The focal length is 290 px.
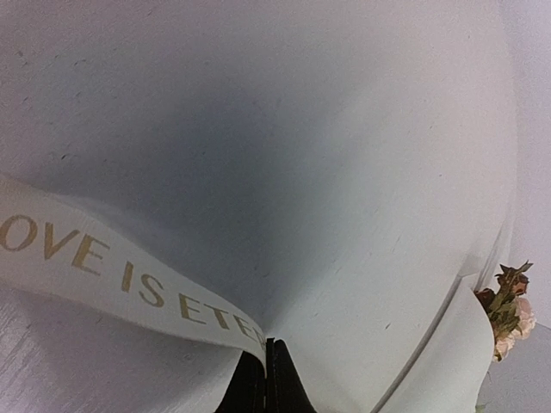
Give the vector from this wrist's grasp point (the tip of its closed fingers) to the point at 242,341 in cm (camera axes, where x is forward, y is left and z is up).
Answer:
(0.2, 0.9, 0.2)

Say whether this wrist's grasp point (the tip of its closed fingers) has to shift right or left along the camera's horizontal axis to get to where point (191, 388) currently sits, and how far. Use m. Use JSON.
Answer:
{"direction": "left", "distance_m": 0.029}

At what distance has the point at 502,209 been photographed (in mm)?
323

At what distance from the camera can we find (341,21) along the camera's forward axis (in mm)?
94

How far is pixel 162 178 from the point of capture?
0.072 meters

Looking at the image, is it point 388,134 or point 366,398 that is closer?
point 388,134

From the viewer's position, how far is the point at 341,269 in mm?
121

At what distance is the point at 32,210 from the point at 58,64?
3.5cm

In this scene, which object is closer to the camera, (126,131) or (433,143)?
(126,131)

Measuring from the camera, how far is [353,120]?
0.352ft

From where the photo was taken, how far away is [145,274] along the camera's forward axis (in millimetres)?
73

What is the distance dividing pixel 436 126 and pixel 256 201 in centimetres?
12.6

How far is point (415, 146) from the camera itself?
0.451ft

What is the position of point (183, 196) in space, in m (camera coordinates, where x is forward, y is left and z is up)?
(0.076, 0.023, 0.001)

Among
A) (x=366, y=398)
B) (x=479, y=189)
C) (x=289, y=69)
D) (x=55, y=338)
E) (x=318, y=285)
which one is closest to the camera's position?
(x=55, y=338)

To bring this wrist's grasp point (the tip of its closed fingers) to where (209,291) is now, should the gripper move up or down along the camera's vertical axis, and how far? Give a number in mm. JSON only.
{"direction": "up", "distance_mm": 24}

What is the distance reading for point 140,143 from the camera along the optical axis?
2.64 inches

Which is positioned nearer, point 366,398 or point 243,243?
point 243,243

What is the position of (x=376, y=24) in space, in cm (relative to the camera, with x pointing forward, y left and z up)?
(10.5, -4.7, 7.6)

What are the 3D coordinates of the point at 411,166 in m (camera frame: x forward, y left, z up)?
(0.139, -0.074, 0.018)

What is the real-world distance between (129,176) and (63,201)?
1.8cm

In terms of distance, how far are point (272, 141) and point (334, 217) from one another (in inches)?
1.64

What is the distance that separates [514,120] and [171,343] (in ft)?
1.539

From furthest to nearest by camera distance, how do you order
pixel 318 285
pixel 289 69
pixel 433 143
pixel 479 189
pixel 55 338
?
1. pixel 479 189
2. pixel 433 143
3. pixel 318 285
4. pixel 289 69
5. pixel 55 338

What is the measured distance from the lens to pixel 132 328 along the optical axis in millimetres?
74

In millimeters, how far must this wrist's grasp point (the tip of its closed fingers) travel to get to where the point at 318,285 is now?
35

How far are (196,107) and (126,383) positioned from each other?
89mm
